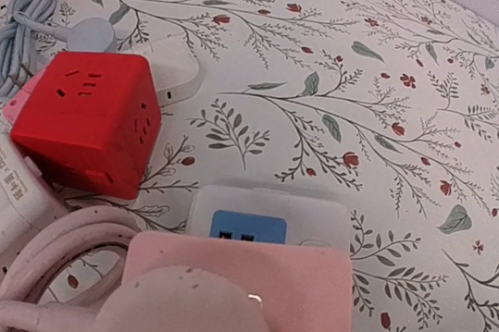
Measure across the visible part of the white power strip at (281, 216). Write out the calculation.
Physical span ≈ 9.3 cm
Edges: (191, 207), (349, 224)
Apparent span = √((349 − 191)² + (224 − 207)²) = 159 px
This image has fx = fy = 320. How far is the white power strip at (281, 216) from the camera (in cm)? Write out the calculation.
Distance from the camera = focal length × physical span ÷ apparent span = 320 × 9.3 ÷ 159 = 18.7 cm
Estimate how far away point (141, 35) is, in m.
0.247
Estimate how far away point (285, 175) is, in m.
0.187
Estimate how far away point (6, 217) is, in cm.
11.4
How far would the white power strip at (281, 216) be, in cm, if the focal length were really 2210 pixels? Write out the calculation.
Distance from the camera = focal length × physical span ÷ apparent span = 2210 × 9.3 ÷ 159 = 129.3 cm
